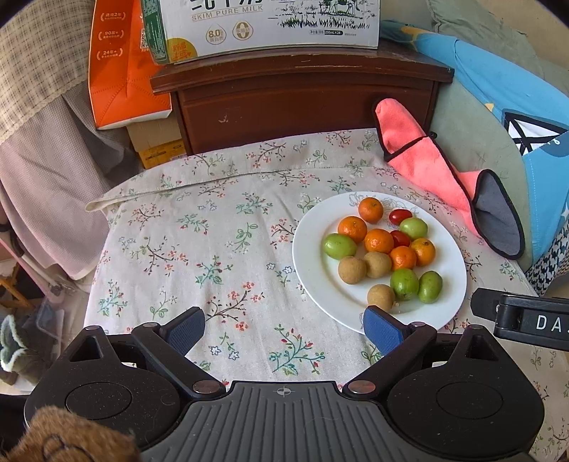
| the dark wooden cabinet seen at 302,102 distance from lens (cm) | 38.1 |
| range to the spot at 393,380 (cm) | 6.3 |
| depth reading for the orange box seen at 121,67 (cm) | 35.7 |
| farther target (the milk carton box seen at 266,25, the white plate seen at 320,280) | milk carton box |
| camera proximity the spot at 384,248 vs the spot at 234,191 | spot at 384,248 |
